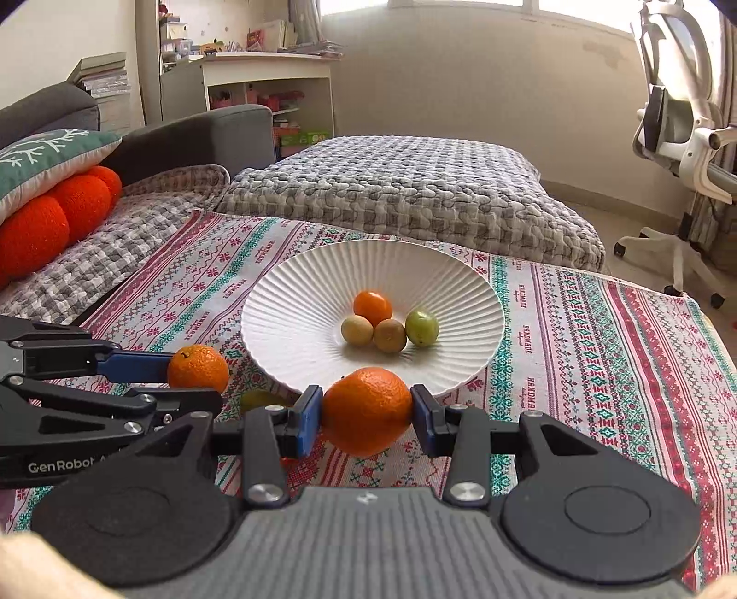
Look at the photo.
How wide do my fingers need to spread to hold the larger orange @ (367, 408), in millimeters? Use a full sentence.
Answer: Measured across, the larger orange @ (367, 408) comes to 38 millimeters.
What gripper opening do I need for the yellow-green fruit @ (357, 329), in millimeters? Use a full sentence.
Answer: The breadth of the yellow-green fruit @ (357, 329) is about 27 millimeters.
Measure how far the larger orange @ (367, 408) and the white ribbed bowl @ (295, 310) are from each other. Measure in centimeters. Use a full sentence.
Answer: The distance of the larger orange @ (367, 408) from the white ribbed bowl @ (295, 310) is about 18.5 centimeters.
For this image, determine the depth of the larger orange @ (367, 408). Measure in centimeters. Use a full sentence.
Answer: Looking through the camera, the larger orange @ (367, 408) is about 12.4 centimeters away.
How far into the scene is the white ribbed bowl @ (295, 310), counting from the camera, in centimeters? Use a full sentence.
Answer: The white ribbed bowl @ (295, 310) sits 29.4 centimeters from the camera.
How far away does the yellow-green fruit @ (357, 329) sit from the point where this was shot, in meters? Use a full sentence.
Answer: The yellow-green fruit @ (357, 329) is at a depth of 0.272 meters.
